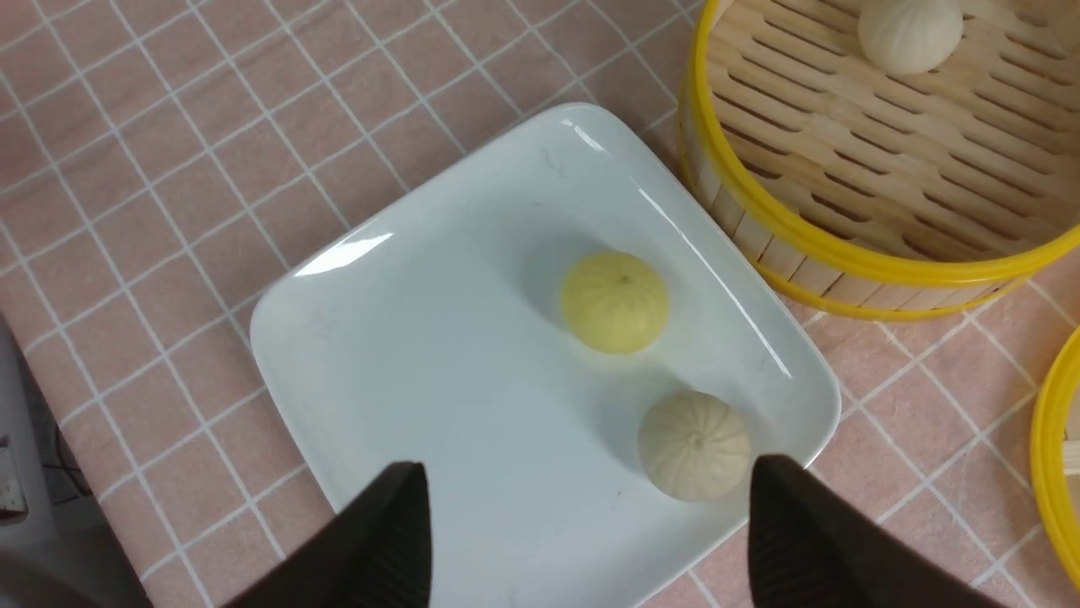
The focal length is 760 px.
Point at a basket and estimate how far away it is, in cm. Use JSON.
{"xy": [887, 184], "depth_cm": 41.2}
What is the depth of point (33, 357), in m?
0.434
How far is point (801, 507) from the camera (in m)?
0.096
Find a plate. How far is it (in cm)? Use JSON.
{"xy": [425, 366], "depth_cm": 41.7}
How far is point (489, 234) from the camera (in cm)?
44.0
